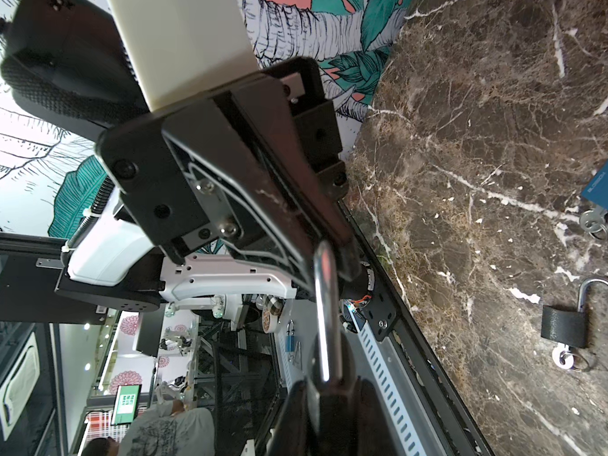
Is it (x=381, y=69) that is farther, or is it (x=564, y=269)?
(x=381, y=69)

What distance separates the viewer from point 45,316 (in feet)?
2.496

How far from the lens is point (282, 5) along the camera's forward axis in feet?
1.820

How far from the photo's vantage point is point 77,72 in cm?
16.2

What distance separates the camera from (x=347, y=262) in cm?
7.7

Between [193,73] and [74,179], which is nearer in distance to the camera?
[193,73]

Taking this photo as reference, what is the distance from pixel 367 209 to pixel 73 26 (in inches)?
19.34

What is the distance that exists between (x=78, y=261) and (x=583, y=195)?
50.7cm

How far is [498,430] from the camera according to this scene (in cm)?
29.3

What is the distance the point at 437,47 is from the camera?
17.89 inches

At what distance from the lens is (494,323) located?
311mm

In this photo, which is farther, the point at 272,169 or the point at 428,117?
the point at 428,117

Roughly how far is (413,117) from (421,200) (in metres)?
0.141

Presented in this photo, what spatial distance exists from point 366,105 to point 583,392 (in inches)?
24.22

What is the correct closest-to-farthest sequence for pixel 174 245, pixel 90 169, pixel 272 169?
pixel 272 169, pixel 174 245, pixel 90 169

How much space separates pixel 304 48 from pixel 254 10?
108 mm

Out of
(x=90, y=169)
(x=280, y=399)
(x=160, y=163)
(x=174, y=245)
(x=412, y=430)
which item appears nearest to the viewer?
(x=160, y=163)

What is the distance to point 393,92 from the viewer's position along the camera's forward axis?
1.815 feet

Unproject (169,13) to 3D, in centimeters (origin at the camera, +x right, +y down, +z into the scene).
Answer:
(-4.7, -7.1, 10.9)

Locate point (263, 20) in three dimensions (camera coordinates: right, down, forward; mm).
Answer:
(-72, -362, 562)

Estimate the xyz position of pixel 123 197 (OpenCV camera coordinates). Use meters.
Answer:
(-0.072, -0.012, 0.126)

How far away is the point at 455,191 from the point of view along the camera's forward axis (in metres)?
0.387

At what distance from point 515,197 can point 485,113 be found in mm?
115
